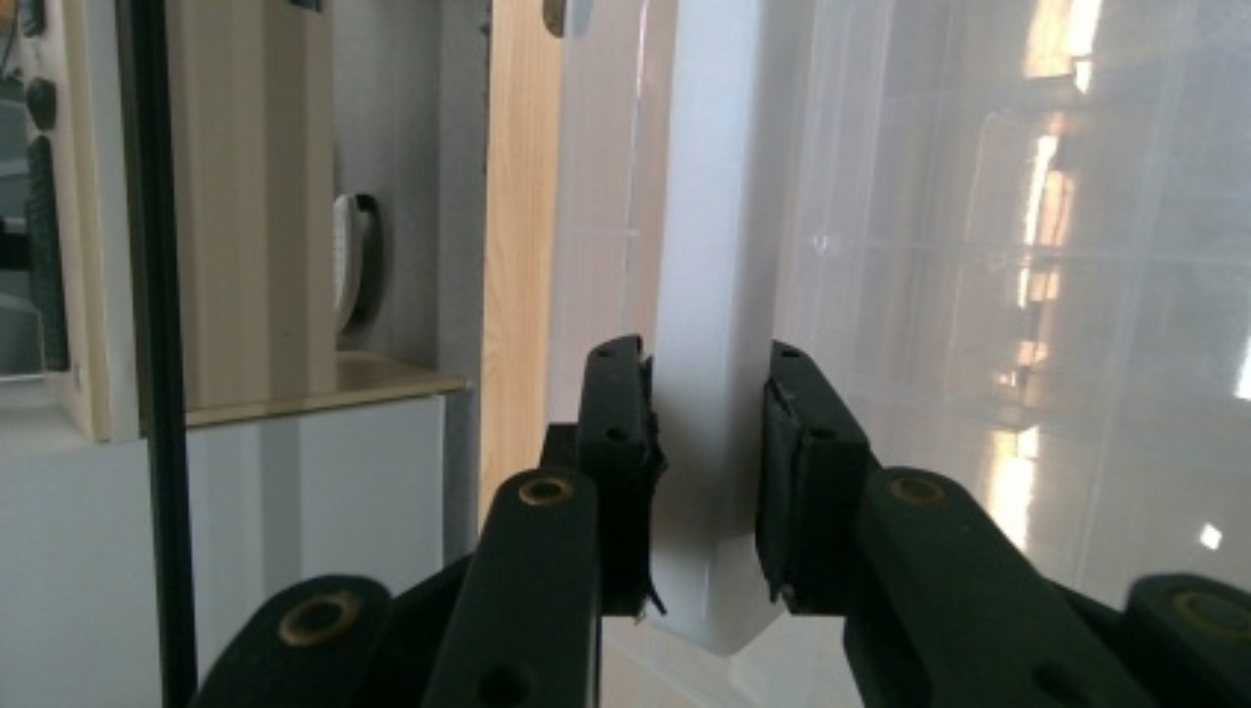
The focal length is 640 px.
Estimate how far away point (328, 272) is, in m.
1.341
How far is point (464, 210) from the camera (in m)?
1.556
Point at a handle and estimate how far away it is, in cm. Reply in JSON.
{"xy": [709, 367], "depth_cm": 9.2}
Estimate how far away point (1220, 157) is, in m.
0.216
